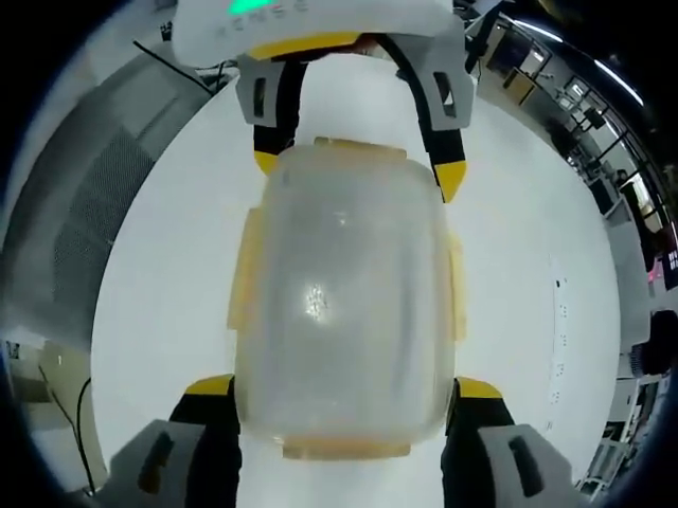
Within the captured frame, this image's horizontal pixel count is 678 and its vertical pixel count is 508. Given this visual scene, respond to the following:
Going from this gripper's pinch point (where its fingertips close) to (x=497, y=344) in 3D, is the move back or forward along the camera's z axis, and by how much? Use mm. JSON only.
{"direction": "forward", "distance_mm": 50}

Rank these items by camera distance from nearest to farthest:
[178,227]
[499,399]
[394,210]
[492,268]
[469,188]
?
1. [499,399]
2. [394,210]
3. [178,227]
4. [492,268]
5. [469,188]

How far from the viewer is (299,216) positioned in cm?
10.0

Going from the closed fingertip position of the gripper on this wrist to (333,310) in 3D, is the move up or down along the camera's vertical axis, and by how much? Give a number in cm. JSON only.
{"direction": "up", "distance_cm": 3.9}

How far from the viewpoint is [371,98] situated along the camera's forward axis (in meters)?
0.266

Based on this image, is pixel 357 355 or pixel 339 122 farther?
pixel 339 122

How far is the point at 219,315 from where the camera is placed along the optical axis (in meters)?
0.159

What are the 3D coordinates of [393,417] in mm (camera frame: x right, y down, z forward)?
(23, 64, 80)

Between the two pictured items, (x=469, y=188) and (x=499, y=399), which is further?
(x=469, y=188)

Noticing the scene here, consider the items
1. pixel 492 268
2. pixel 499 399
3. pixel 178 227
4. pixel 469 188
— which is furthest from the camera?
pixel 469 188

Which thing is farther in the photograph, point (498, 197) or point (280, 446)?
point (498, 197)

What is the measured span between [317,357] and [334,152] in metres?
0.103

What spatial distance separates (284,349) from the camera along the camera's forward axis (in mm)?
84

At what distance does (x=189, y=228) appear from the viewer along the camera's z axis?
0.582 feet

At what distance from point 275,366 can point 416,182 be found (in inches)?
4.57

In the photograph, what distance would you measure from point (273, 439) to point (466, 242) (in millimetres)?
231

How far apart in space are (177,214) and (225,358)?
151 mm

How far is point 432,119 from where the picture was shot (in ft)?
0.268

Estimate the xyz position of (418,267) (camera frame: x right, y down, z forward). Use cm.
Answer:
(3.7, -0.2, 10.1)

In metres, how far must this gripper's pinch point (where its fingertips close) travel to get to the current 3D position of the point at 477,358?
0.129

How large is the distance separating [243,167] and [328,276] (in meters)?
0.184

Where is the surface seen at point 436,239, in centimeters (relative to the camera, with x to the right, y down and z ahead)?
(5.1, -1.6, 10.9)

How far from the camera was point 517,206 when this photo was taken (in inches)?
9.40

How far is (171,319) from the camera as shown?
0.497 ft

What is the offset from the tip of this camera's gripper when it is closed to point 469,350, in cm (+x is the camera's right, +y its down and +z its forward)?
(10.9, 1.9, 4.5)

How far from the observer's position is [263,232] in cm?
10.0
